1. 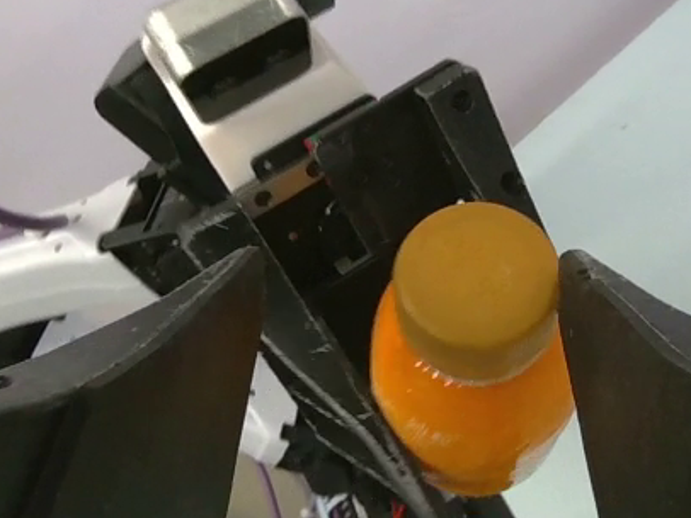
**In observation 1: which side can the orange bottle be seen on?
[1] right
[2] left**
1

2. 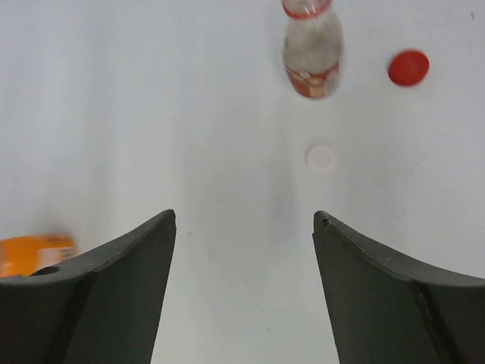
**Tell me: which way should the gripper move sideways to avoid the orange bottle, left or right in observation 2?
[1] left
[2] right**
2

